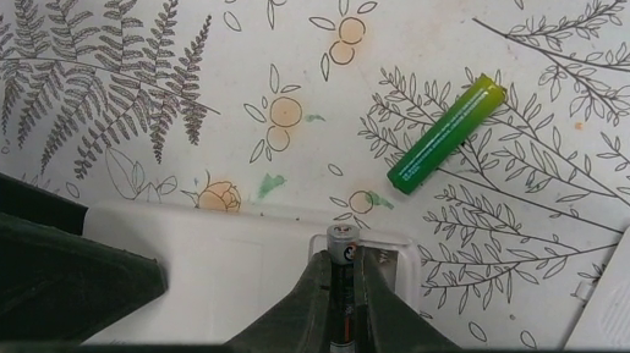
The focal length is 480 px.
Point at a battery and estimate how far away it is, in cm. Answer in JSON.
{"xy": [486, 94], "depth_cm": 14.1}
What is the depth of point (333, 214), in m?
0.170
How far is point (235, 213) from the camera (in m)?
0.183
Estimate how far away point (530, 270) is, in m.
0.148
